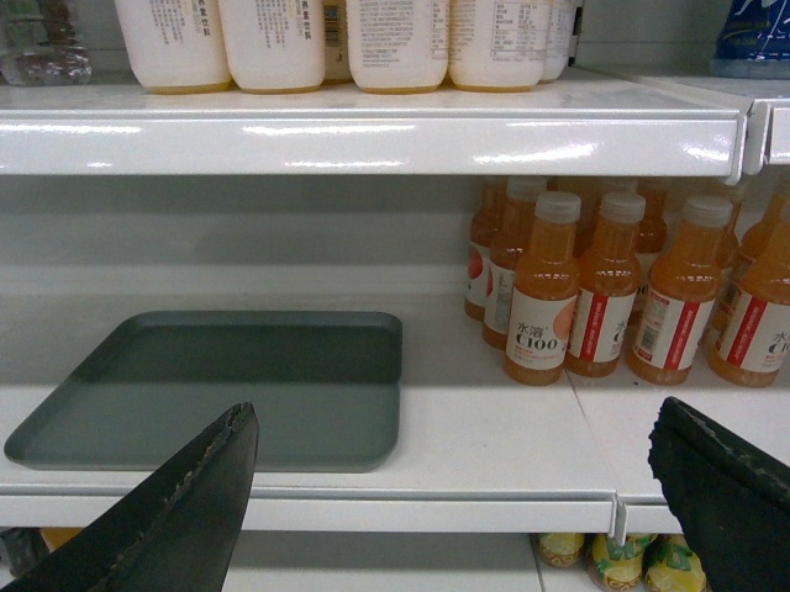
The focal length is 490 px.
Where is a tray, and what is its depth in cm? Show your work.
Location: (330, 422)
Edge pixels: (56, 389), (399, 392)
Size in the image = √((399 − 56)² + (392 − 389)²) = 343 px
Real size ≈ 35.5 cm
Depth = focal length × real size ÷ size in the image = 490 × 35.5 ÷ 343 = 50.7 cm
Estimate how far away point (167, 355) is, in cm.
56.5
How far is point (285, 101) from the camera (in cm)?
27.3
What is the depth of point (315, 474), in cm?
41.3
